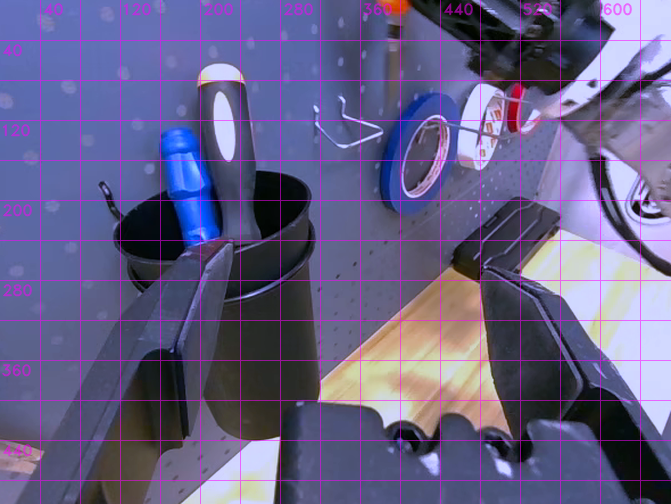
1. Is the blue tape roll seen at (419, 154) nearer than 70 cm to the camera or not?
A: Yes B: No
A
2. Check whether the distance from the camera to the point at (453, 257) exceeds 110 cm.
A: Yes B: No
B
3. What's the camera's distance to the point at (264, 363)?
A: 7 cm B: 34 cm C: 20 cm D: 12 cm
C
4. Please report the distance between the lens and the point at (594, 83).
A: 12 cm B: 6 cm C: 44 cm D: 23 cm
D
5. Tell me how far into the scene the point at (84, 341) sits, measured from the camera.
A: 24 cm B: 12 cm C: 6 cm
A
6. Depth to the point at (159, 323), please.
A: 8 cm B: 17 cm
A
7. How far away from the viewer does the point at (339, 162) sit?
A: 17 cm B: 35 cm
B
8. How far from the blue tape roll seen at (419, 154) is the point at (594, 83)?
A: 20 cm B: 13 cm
A
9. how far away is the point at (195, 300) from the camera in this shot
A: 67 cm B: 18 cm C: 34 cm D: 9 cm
D
